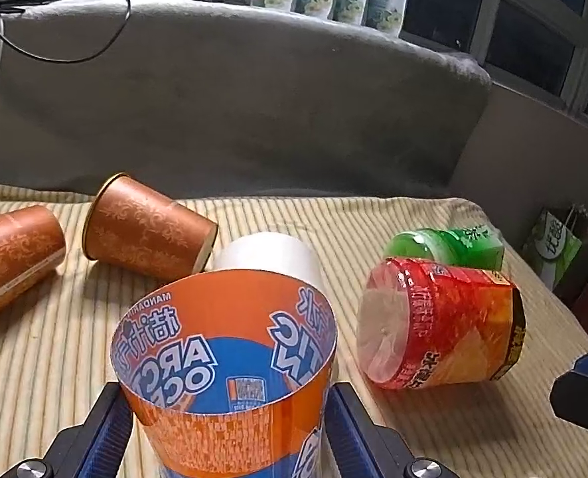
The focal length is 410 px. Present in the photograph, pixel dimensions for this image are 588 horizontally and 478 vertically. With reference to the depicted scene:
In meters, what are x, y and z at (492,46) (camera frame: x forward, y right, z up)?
(1.353, 0.803, 0.766)

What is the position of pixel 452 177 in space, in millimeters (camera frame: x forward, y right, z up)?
(603, 249, 99)

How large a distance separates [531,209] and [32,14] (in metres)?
0.842

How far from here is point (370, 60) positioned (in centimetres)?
45.4

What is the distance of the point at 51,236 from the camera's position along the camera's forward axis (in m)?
0.254

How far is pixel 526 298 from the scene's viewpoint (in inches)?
15.46

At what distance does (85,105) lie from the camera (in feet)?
1.219

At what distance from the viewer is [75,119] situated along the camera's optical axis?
37.5cm

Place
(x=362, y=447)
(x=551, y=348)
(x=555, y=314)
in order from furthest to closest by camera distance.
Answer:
1. (x=555, y=314)
2. (x=551, y=348)
3. (x=362, y=447)

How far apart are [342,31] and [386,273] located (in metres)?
0.315

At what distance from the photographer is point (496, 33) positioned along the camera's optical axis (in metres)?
1.321

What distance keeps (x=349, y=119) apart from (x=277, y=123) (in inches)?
3.66

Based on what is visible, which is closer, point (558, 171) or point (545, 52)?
point (558, 171)

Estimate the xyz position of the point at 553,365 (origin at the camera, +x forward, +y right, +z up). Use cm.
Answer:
(31.3, 24.7, -10.6)

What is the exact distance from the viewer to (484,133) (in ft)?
1.858

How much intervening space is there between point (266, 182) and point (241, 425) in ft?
1.415

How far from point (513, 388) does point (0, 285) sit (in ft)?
1.256

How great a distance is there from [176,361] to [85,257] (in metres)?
0.217

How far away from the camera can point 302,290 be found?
13.1 centimetres

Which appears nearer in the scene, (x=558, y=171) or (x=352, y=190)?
(x=352, y=190)

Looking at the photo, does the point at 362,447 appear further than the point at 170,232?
No

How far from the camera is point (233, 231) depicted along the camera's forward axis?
37.6 cm

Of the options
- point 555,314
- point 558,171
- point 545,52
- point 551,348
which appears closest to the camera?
point 551,348
